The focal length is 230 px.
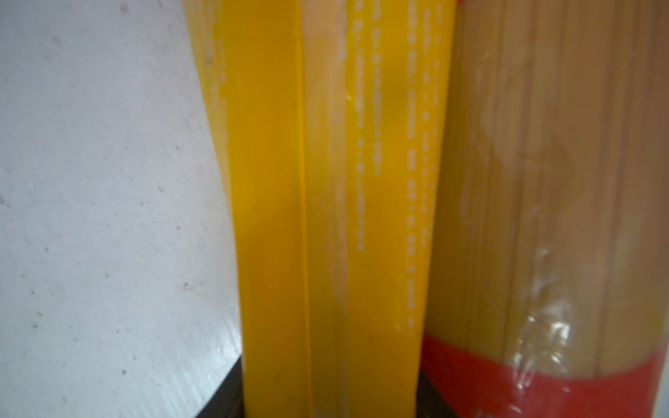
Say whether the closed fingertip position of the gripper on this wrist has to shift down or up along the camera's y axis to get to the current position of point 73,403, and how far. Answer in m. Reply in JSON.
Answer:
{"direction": "down", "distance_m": 0.036}

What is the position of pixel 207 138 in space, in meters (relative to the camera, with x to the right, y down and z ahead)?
(-0.045, -0.026, 0.093)

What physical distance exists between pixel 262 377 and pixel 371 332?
0.110ft

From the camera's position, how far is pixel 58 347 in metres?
0.107

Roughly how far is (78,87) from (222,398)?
121mm

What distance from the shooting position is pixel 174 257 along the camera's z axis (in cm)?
10.0

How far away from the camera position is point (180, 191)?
96mm

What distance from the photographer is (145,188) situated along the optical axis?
0.097m

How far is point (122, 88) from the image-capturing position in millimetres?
93

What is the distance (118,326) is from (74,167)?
6.7cm

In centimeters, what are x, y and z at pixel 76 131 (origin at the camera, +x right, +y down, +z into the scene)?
(-10.0, -3.0, 9.5)

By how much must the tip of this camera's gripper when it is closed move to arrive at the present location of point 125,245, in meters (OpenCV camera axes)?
(-0.082, -0.036, 0.005)

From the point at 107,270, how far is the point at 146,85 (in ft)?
0.248

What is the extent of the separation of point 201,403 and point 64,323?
0.070 meters

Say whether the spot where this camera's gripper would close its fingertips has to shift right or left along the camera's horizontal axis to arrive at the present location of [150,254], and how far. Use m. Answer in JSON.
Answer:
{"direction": "left", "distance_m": 0.072}

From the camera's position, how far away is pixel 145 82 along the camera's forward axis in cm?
9.2

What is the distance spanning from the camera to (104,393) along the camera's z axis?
10.8 cm

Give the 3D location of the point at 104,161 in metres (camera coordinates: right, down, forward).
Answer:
(-0.089, -0.018, 0.096)

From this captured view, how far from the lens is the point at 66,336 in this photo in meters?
0.106

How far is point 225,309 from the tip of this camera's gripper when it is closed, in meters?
0.042

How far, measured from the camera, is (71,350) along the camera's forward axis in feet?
0.349

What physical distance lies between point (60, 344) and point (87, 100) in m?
0.103
